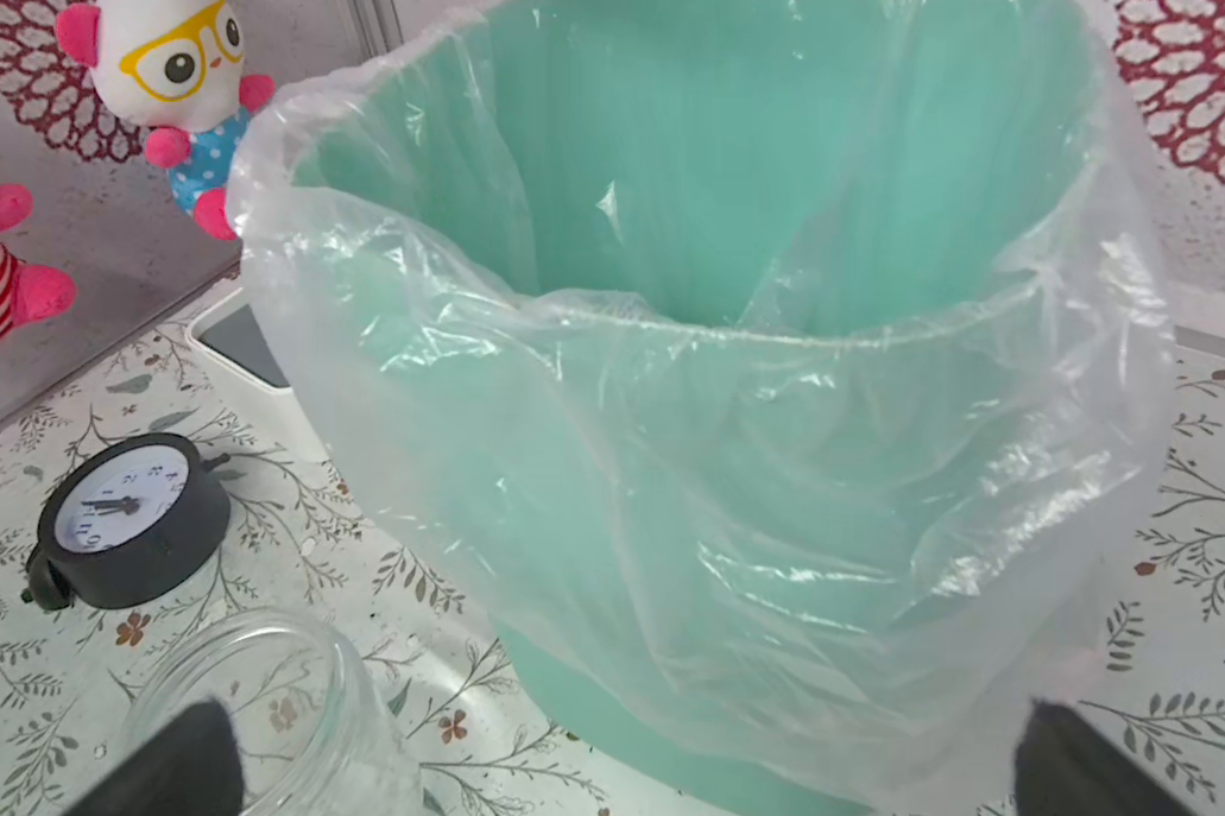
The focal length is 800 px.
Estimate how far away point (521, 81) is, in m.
0.319
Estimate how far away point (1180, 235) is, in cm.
51.2
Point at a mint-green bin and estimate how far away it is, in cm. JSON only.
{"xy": [706, 269], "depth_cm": 39.2}
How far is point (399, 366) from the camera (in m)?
0.175
